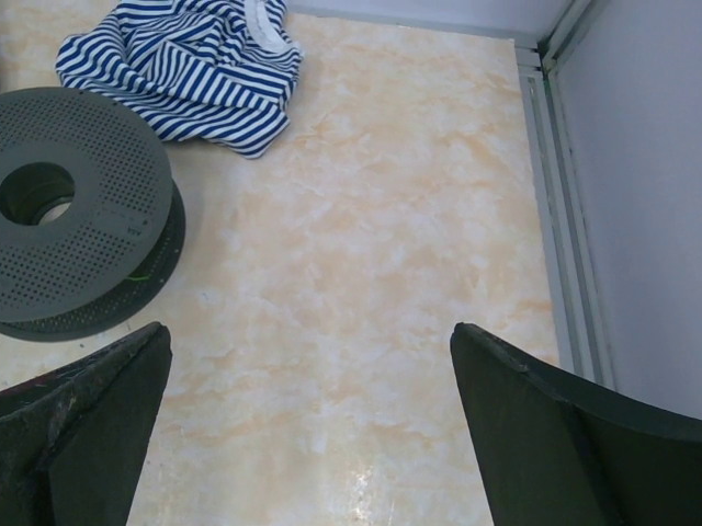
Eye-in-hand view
Along the optical axis, what's the offset from point (659, 101) to point (575, 172)? Reply in plain English. -> Something like 11.2 cm.
From where this photo was taken, how far away is point (444, 136)? Reply in plain English. -> Roughly 50.2 cm.
Compare the depth of point (93, 486) and point (267, 158); which is closer to the camera? Reply in plain English. -> Point (93, 486) is the nearer one.
Compute the depth of point (558, 229) in camera coordinates. Reply in plain English. -> Estimated at 49.2 cm.
Depth reading at point (79, 219)? Reply in plain English. -> Somewhere near 33.7 cm.
